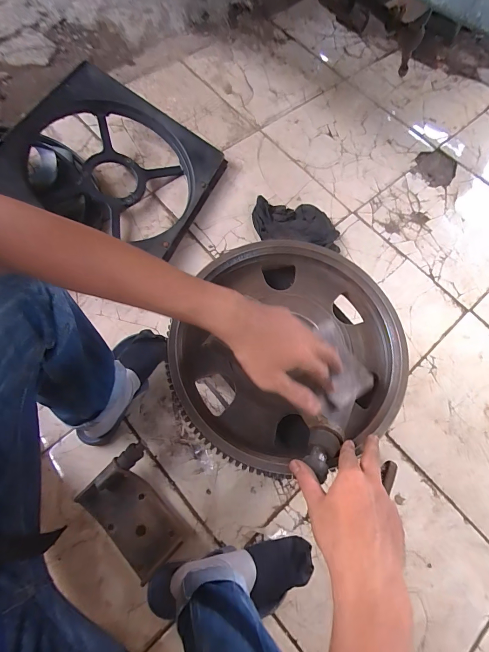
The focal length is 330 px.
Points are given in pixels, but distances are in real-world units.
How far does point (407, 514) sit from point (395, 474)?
3.24 inches

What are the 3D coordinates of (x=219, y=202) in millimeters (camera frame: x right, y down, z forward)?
(-69, -338, 910)

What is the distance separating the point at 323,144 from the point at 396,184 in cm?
25.3

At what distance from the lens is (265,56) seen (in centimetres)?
112.6

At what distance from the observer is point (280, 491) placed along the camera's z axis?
2.238 ft

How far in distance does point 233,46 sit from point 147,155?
0.516 m

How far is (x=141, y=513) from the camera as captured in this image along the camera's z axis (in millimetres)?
633

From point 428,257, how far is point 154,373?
78.7 cm

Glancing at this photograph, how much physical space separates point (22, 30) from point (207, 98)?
571mm

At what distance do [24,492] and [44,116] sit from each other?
81.1 centimetres

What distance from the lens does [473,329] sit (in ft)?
2.745

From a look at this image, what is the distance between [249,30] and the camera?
101.5 centimetres

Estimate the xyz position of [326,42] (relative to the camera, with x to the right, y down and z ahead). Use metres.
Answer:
(0.285, -0.983, 1.153)

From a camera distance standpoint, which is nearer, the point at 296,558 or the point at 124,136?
the point at 296,558

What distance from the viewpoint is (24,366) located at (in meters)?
0.331

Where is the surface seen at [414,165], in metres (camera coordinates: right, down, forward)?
(0.527, -0.498, 1.033)

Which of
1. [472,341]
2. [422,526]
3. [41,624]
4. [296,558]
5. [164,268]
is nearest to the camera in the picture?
[164,268]

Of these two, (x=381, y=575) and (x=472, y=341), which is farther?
(x=472, y=341)

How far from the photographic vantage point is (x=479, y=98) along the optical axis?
1118mm

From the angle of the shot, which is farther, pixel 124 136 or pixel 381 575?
pixel 124 136

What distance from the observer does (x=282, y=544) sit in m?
0.619

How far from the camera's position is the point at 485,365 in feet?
2.648

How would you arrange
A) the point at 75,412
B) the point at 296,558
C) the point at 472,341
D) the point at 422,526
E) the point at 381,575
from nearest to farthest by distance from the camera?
the point at 381,575 < the point at 75,412 < the point at 296,558 < the point at 422,526 < the point at 472,341
